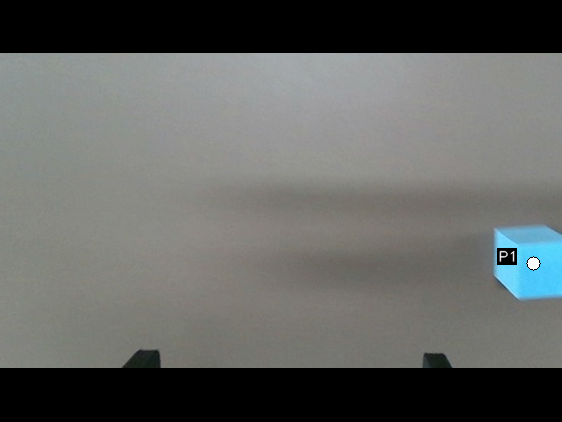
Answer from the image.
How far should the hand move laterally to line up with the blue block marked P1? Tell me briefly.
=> 22.8 centimeters to the right, approximately.
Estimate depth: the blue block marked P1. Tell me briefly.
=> Roughly 45.4 centimeters from the viewpoint.
